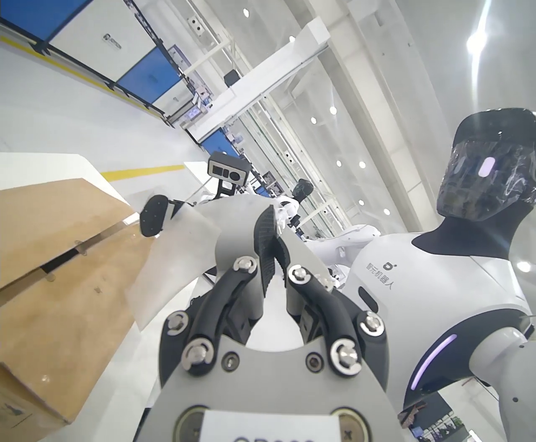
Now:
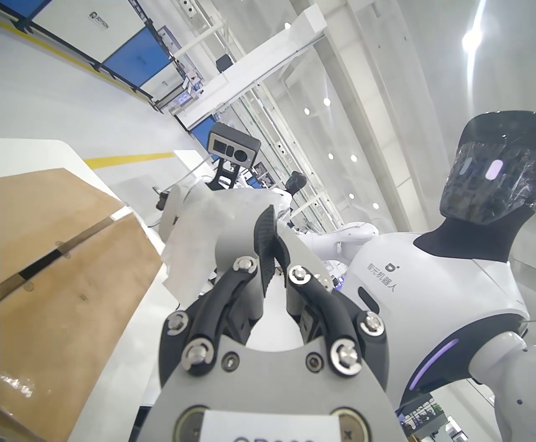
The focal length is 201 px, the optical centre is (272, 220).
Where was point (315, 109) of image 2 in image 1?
[321, 118]
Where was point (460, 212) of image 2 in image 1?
[455, 210]
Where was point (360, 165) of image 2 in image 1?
[369, 171]
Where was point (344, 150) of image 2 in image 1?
[352, 157]
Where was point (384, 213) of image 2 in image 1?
[395, 219]
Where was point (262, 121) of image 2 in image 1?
[269, 132]
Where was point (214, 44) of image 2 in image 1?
[222, 60]
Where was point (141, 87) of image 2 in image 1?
[153, 103]
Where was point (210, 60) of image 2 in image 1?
[218, 76]
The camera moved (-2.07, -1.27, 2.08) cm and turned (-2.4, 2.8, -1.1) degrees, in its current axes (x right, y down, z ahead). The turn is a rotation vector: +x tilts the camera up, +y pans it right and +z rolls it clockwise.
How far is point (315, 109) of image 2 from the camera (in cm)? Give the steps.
In image 1: (321, 118)
Lens distortion: small
Without the rotation = (321, 118) rotated by (2.4, -2.8, 1.1) degrees = (314, 109)
Disparity in x = 314 - 315 = -1 px, too small to triangulate
Depth ≈ 511.4 cm
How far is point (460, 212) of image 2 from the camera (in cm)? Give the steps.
In image 1: (455, 210)
Lens distortion: too large to triangulate
Depth ≈ 36.0 cm
